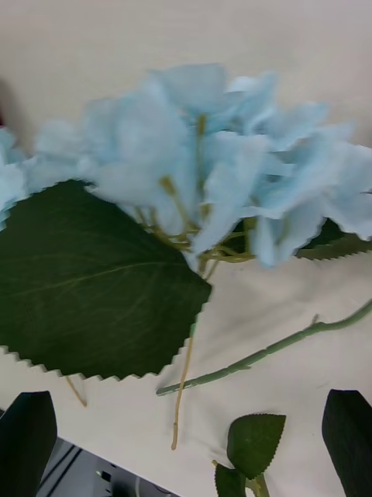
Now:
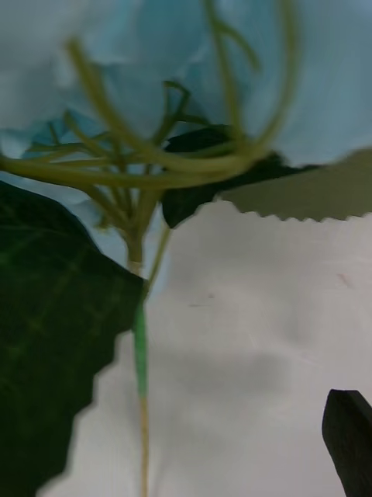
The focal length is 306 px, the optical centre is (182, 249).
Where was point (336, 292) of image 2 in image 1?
[315, 273]
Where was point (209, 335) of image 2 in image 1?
[241, 291]
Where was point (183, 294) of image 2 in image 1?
[227, 268]
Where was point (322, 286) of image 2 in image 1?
[307, 269]
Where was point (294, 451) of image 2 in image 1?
[288, 365]
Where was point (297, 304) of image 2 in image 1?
[293, 278]
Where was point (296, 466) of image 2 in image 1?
[289, 374]
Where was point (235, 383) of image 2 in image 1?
[254, 321]
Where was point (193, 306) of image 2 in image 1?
[233, 275]
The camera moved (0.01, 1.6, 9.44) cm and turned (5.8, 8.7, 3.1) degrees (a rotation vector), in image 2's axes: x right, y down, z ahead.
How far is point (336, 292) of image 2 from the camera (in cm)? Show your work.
Match in image 1: (315, 273)
Lens distortion: small
Corrected for the turn = (315, 273) rotated by (-5.8, -8.7, -3.1) degrees = (266, 297)
Shift in x = 266 − 336 = -70 px
Pixels from centre = 266 − 182 = 84 px
Depth = (focal length × move right − pixels from centre × move ahead) / shift = (306 × 0.01 − 84 × 9.44) / (-70) = (3.06 − 792.96) / (-70) = -789.9 / (-70) = 11.3 cm
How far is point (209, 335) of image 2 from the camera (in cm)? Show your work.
Match in image 1: (241, 291)
Lens distortion: small
Corrected for the turn = (241, 291) rotated by (-5.8, -8.7, -3.1) degrees = (197, 320)
Shift in y = 320 − 335 = -15 px
Pixels from centre = 320 − 249 = 71 px
Depth = (focal length × move down − pixels from centre × move ahead) / shift = (306 × 1.6 − 71 × 9.44) / (-15) = (489.6 − 670.24) / (-15) = -180.64 / (-15) = 12.0 cm
